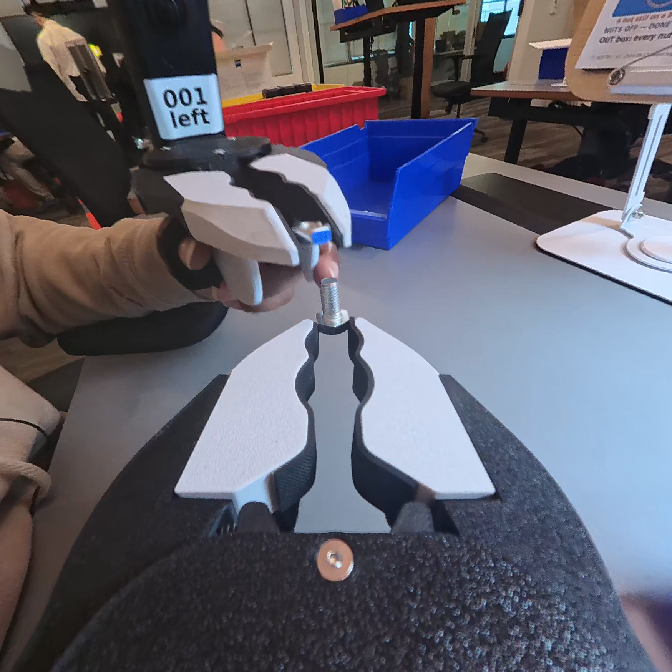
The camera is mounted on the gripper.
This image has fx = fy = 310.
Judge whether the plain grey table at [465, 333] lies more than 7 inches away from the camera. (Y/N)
Y
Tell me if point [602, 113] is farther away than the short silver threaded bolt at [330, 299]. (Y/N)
Y
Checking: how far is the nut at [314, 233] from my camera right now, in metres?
about 0.110 metres
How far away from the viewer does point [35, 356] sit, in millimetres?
about 1544 millimetres
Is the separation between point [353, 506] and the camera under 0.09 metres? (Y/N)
N
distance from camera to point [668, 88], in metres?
about 0.259 metres
